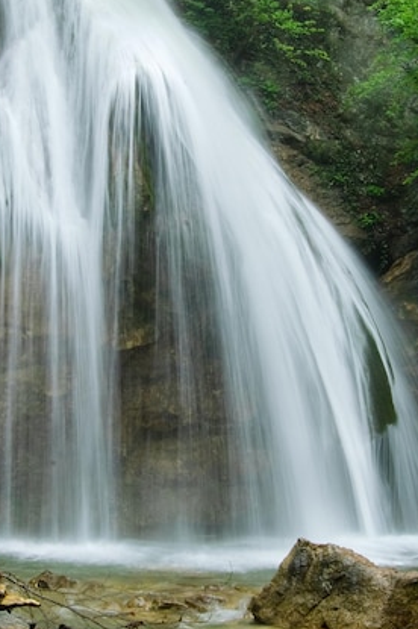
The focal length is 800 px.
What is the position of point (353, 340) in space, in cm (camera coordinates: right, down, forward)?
(201, 35, 1128)

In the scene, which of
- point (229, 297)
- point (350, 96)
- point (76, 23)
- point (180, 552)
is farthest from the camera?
point (350, 96)

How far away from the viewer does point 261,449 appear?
33.6 feet

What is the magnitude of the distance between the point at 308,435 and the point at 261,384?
870mm

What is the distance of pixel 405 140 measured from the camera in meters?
14.9

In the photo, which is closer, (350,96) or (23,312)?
(23,312)

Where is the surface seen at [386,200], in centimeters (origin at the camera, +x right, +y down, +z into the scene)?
(324, -208, 1462)

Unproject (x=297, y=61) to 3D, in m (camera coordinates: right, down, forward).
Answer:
(1.78, -5.08, 15.90)

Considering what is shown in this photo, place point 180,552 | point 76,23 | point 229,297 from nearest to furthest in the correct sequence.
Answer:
point 180,552, point 229,297, point 76,23

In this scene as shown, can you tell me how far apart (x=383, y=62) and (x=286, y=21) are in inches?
93.3

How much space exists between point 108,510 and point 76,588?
10.2 feet

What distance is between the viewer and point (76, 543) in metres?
9.09

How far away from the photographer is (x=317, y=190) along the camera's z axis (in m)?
14.2

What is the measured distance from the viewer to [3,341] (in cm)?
951

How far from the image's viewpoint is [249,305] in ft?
35.2

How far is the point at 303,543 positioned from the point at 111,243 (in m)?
5.32

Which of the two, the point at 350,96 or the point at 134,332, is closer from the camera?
the point at 134,332

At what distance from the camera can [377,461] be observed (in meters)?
10.6

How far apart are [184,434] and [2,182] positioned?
3.99 m

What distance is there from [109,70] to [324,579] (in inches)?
338

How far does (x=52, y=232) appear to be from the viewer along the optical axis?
33.2 feet

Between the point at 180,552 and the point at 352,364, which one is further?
the point at 352,364

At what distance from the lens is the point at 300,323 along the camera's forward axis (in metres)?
10.9
